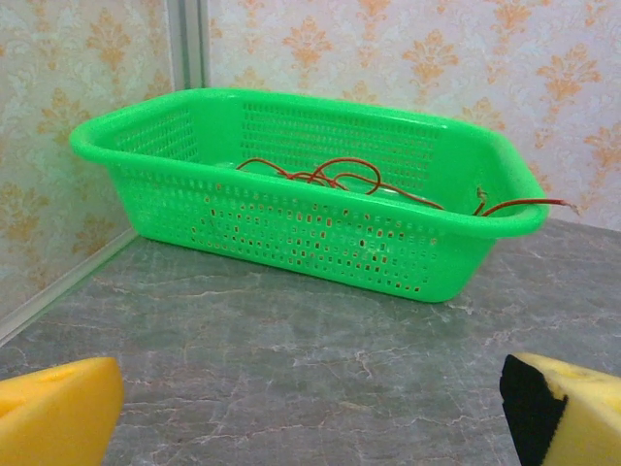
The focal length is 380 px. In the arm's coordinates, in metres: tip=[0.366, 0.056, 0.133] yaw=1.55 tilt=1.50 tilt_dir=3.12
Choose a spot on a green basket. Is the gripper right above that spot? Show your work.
Green basket: at (171, 149)
Going straight down, the gripper lands: below the image
Offset right in the image ≈ -0.151 m
Offset up in the image ≈ 0.350 m
Image right, in the arm's axes = (cos(yaw), sin(yaw)) = (cos(1.55), sin(1.55)) = (0.021, 1.000)
Image up, in the arm's axes = (-sin(yaw), cos(yaw)) = (-1.000, 0.021)
Move = offset right × image right + offset up × image up = -0.151 × (0.021, 1.000) + 0.350 × (-1.000, 0.021) = (-0.353, -0.144) m
New position = tip + move = (0.366, 0.056) + (-0.353, -0.144) = (0.013, -0.088) m
Length of the move = √((-0.353)² + (-0.144)²) = 0.381 m
Lined up (within 0.02 m)? 0.381 ≥ 0.02, so no
